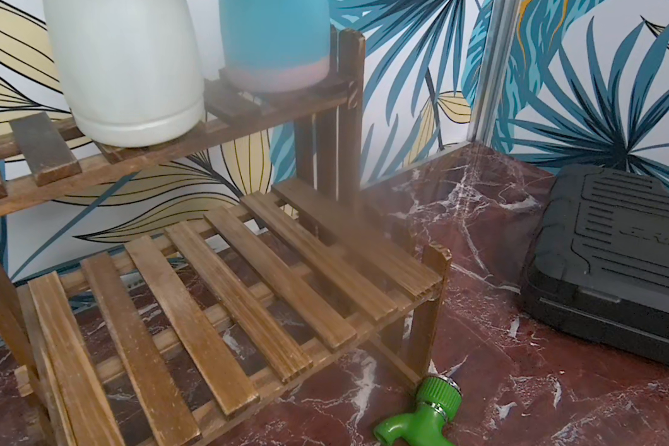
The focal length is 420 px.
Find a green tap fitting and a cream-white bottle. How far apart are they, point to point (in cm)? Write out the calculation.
Green tap fitting: pixel (417, 426), depth ≈ 39.0 cm
Cream-white bottle: pixel (122, 38), depth ≈ 22.0 cm
Difference in the image plane ≈ 31.9 cm
Depth difference = 39.0 - 22.0 = 17.0 cm
Straight-line distance = √(difference in the image plane² + depth difference²) = √(31.9² + 17.0²) = 36.1 cm
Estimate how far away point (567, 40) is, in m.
0.727
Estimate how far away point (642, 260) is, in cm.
46.3
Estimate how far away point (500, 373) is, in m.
0.458
